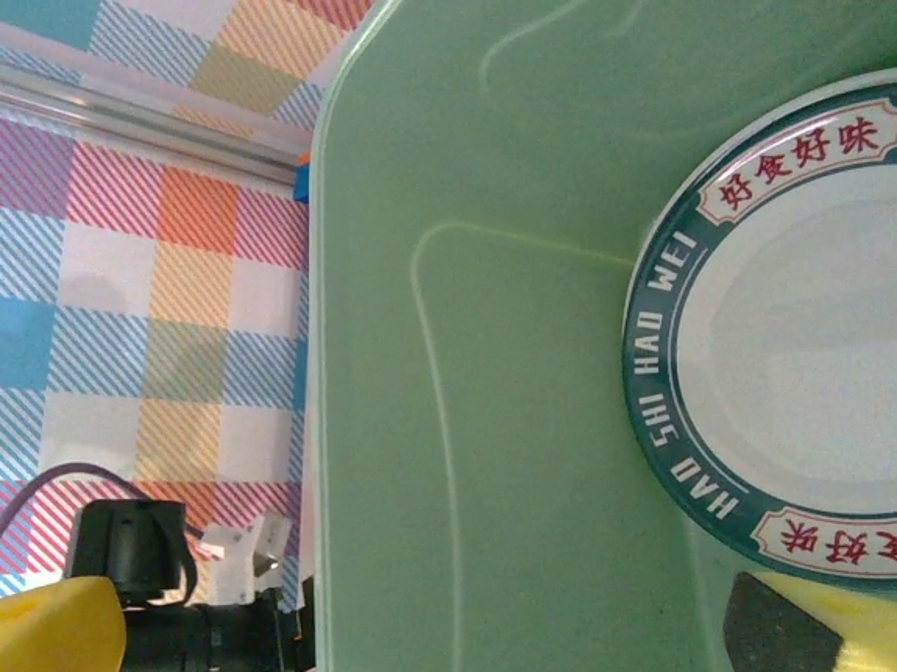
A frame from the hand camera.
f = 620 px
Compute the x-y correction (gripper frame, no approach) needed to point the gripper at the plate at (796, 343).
15.5 cm right and 2.6 cm down
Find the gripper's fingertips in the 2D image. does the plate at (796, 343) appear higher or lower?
higher
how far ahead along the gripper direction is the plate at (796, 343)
16.3 cm
